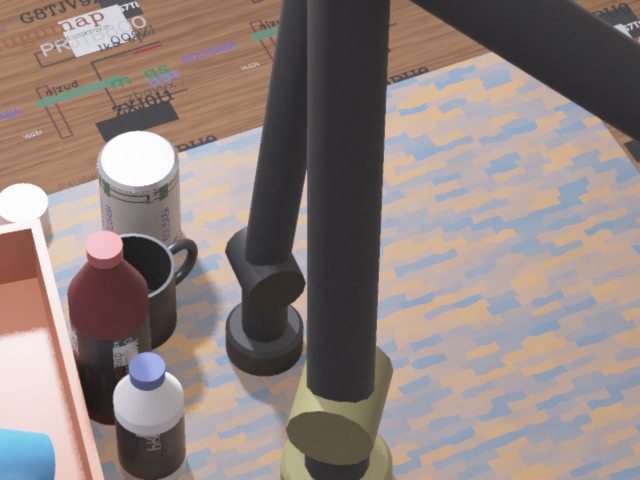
Measure the point at 447,461 to the cap at 24,205, straight line. (in meters)
Answer: 0.47 metres
Measure the point at 83,395 to the can at 140,186, straight line. (in meters)
Answer: 0.20 metres
Measure the bottle at 106,322 to the point at 302,400, straight line. (in meters)
Answer: 0.18 metres
Measure the point at 299,386 to the point at 185,51, straight line. (in meters)
Answer: 1.37 metres
Measure the point at 191,121 to the point at 593,85, straight line. (in meters)
Answer: 1.63 metres
In this image, is the can at 140,186 over 4.6 metres away from the camera?
Answer: Nope.
What distance separates the point at 185,51 from the camera, in meters?
Answer: The camera is 3.15 metres from the point at 185,51.
Could you estimate how far the bottle at 106,322 is from the camera, in meters?
Answer: The bottle at 106,322 sits about 1.87 metres away.
